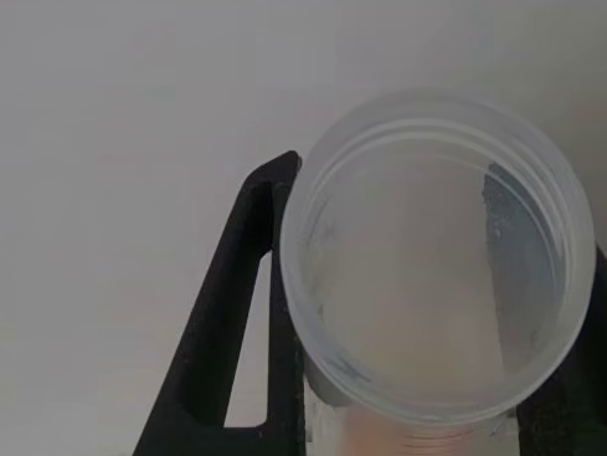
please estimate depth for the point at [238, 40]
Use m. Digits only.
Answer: 0.182
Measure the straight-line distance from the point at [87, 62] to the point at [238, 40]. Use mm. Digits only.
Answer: 34
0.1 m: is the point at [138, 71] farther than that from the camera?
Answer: yes
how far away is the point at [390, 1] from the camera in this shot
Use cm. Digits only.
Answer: 17.9
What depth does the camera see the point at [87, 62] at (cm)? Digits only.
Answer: 18.1
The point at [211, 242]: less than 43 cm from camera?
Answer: yes
